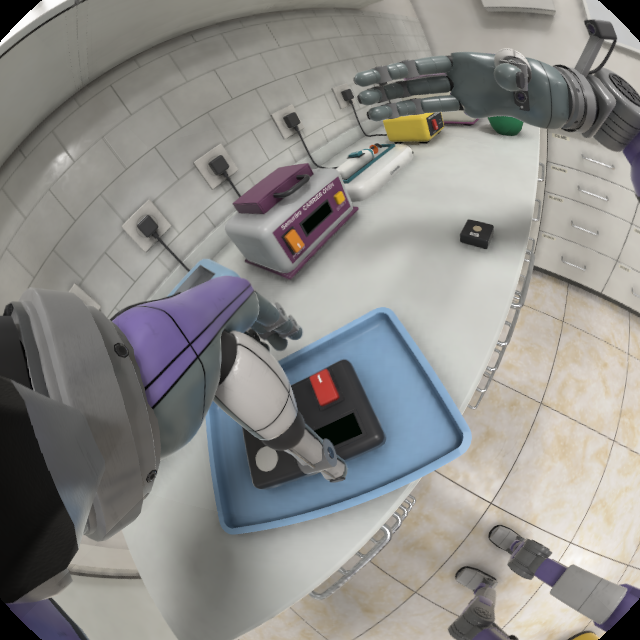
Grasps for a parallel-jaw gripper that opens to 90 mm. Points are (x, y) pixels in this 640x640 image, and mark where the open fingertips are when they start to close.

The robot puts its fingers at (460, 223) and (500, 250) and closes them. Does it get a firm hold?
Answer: Yes

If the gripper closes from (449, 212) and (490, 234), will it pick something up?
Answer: No

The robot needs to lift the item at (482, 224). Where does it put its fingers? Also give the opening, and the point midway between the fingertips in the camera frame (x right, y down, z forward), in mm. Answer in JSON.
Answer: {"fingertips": [[455, 231], [498, 242]], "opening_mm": 63, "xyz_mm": [209, -110, 283]}

